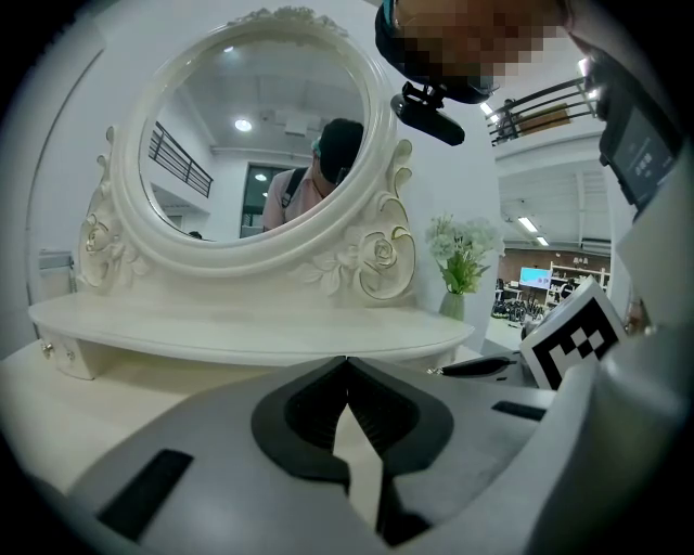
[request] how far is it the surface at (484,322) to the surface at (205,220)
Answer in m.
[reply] 4.720 metres
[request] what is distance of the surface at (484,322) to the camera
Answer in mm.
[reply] 556 millimetres
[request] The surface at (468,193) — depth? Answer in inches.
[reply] 16.0 inches
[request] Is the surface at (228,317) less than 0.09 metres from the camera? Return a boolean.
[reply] false
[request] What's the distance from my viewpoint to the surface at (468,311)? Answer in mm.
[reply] 486 millimetres
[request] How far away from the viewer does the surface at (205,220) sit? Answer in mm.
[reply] 2945 millimetres
